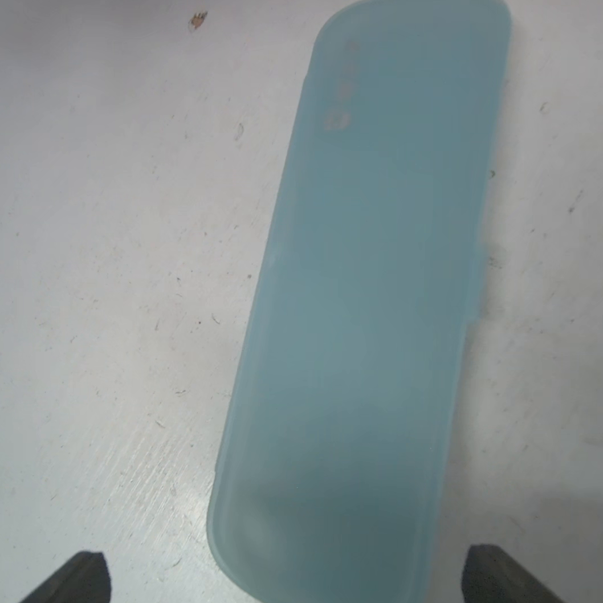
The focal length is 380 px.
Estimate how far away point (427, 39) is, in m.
0.159
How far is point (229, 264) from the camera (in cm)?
16.6
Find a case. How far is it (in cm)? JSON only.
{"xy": [367, 319], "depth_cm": 14.2}
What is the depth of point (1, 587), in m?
0.168
